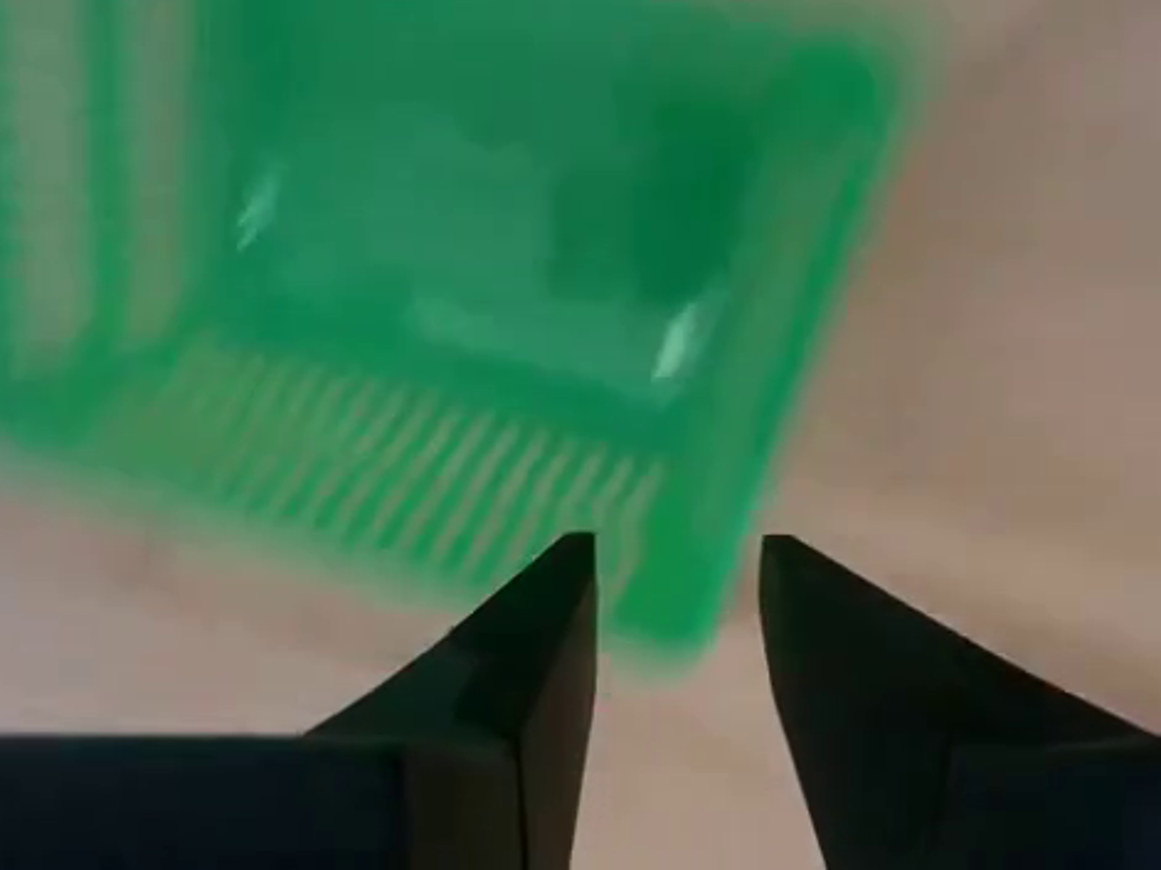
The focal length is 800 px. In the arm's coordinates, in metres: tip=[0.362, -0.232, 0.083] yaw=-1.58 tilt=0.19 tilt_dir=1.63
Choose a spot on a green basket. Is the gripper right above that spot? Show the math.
Green basket: at (400, 240)
Going straight down, the gripper lands at: (734, 381)
Gap right in the image ≈ -0.081 m
Gap up in the image ≈ 0.032 m
Image right, in the arm's axes = (cos(yaw), sin(yaw)) = (cos(-1.58), sin(-1.58)) = (-0.009, -1.000)
Image up, in the arm's axes = (-sin(yaw), cos(yaw)) = (1.000, -0.009)
Move = gap right * image right + gap up * image up = -0.081 * (-0.009, -1.000) + 0.032 * (1.000, -0.009) = (0.033, 0.081) m
Target = tip + move = (0.362, -0.232) + (0.033, 0.081) = (0.395, -0.151) m
Length of the move = sqrt(0.033^2 + 0.081^2) = 0.087 m
Lined up (within 0.02 m)? 0.087 >= 0.02, so no
